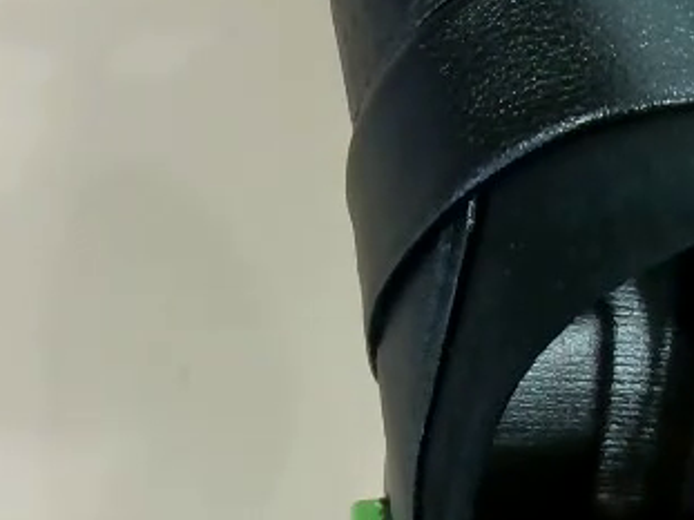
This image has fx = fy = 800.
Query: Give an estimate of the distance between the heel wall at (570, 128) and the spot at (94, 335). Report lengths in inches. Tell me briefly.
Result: Looks like 10.7 in.
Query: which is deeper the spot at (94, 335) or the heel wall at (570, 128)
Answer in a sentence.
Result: The spot at (94, 335) is the more distant one.
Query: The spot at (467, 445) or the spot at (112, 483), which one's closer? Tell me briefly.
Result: The spot at (467, 445), by the look of it.
